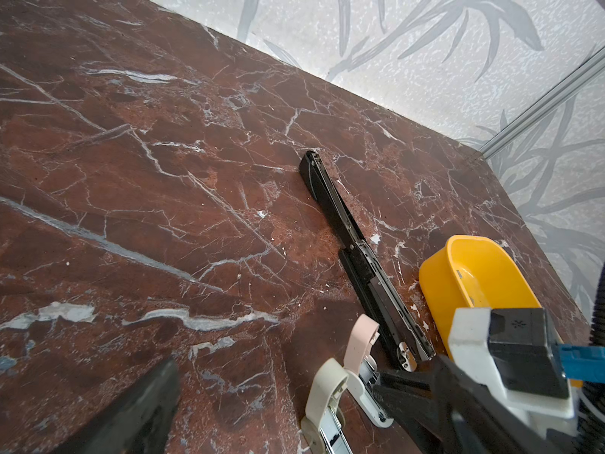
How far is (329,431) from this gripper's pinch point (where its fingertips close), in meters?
0.151

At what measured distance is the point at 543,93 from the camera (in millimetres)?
706

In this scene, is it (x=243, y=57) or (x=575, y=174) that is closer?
(x=243, y=57)

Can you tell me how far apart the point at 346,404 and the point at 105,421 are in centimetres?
22.5

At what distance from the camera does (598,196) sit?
0.615 meters

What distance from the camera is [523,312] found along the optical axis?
0.138 meters

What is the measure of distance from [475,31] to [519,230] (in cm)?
45.1

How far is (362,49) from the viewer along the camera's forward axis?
0.555 meters

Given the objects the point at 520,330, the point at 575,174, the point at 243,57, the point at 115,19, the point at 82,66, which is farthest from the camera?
the point at 575,174

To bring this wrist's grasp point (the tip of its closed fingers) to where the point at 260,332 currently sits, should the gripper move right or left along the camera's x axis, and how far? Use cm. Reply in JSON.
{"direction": "left", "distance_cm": 3.8}

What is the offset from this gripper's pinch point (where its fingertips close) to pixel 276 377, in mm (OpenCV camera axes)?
(-22, 72, 130)

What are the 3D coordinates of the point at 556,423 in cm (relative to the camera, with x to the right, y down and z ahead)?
(14.3, 10.3, 14.2)

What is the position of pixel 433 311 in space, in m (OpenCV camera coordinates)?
(0.173, 0.105, 0.337)

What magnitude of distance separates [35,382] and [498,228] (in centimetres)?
75.6

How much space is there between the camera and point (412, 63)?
0.595 m

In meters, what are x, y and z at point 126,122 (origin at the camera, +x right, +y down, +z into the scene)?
(-0.195, -0.108, 0.283)

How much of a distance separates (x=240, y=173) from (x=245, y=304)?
153 mm

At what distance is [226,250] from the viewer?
26.1 cm

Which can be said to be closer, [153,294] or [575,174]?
[153,294]

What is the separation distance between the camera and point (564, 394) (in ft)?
0.401

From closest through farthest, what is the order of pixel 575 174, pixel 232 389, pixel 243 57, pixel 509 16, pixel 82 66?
pixel 232 389 → pixel 82 66 → pixel 243 57 → pixel 509 16 → pixel 575 174

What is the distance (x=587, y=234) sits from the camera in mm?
622

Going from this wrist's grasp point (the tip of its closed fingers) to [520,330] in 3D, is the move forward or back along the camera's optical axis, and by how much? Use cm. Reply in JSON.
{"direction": "forward", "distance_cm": 3.6}

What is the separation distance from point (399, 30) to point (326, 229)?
0.471 metres

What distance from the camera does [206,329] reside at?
0.714 feet

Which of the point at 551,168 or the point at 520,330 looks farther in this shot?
the point at 551,168

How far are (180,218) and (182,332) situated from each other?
10.3 centimetres
